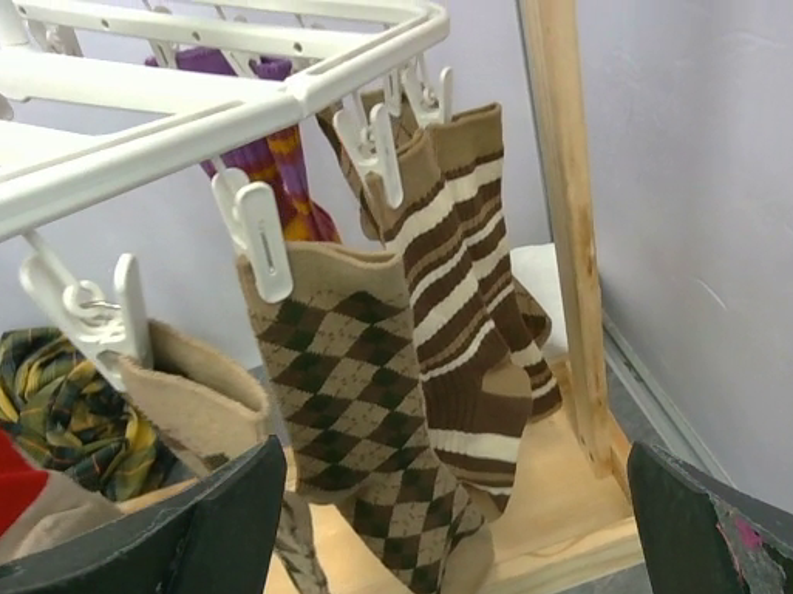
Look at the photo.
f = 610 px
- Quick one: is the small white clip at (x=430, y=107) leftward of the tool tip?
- Yes.
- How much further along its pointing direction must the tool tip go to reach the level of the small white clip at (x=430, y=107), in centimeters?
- 30.5 centimeters.
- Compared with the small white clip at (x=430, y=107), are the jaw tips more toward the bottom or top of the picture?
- Bottom.
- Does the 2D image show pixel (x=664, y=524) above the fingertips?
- No.
